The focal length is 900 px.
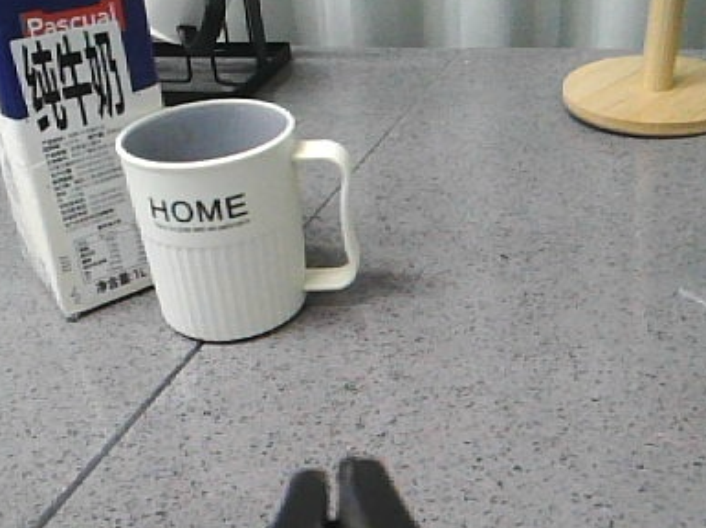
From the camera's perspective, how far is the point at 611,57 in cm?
75.0

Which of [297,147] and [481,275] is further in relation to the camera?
[481,275]

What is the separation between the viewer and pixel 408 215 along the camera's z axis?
53.8 centimetres

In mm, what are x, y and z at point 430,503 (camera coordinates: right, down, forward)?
(29, 89, 334)

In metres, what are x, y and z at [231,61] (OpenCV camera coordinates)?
(-0.107, -0.178, 0.799)

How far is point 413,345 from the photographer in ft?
1.381

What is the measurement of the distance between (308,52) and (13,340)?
460 mm

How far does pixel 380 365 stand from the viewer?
41.0 centimetres

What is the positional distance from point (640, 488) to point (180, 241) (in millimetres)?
218

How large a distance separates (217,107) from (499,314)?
6.74 inches

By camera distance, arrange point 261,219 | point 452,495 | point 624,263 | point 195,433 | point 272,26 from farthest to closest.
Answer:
1. point 272,26
2. point 624,263
3. point 261,219
4. point 195,433
5. point 452,495

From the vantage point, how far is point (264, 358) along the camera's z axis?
0.421 m

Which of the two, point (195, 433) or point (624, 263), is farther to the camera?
point (624, 263)

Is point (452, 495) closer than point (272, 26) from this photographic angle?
Yes

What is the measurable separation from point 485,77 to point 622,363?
38.5cm

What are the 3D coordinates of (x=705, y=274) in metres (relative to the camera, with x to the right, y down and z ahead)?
(0.174, 0.005, 0.453)

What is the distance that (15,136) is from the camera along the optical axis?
410 millimetres

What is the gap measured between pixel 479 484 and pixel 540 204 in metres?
0.236

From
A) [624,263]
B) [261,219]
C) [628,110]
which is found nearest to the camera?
[261,219]

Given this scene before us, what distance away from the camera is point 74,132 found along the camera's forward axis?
0.421 meters

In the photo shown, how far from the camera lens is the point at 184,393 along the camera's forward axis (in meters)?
0.404

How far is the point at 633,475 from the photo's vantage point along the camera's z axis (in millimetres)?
339

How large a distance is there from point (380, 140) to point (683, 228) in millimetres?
224
